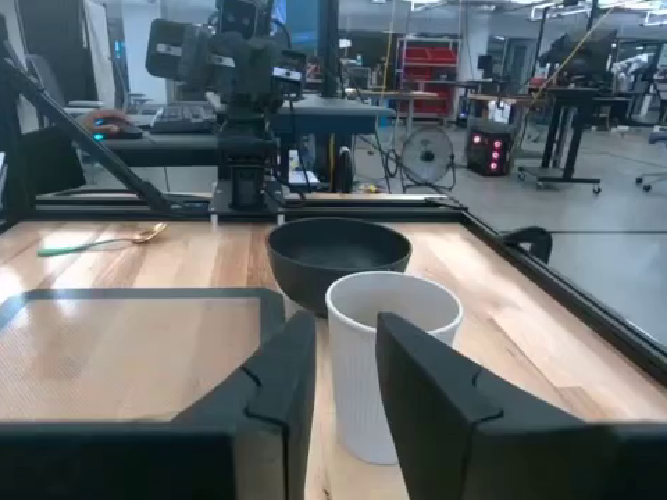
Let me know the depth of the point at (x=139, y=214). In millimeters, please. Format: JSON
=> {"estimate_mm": 738}
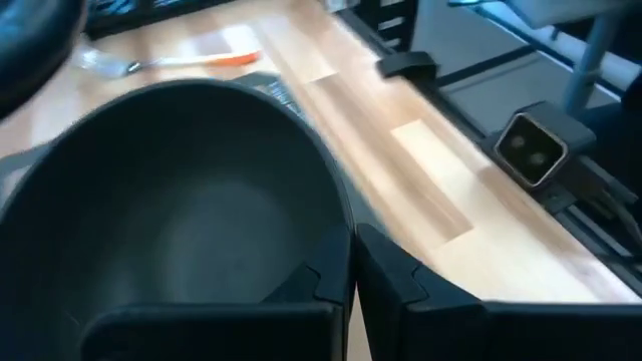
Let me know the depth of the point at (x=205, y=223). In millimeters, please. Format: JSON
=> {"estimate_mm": 154}
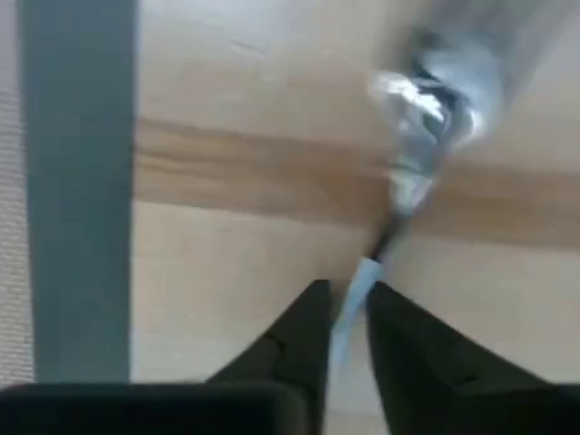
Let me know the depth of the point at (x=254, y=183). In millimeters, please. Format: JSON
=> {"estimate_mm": 104}
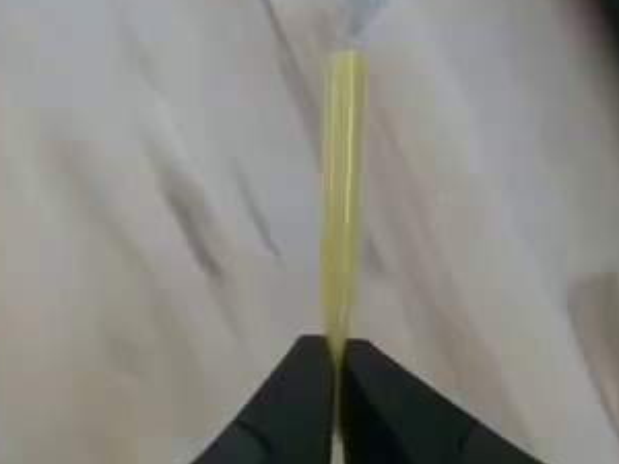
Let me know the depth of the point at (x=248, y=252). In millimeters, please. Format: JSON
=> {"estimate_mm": 202}
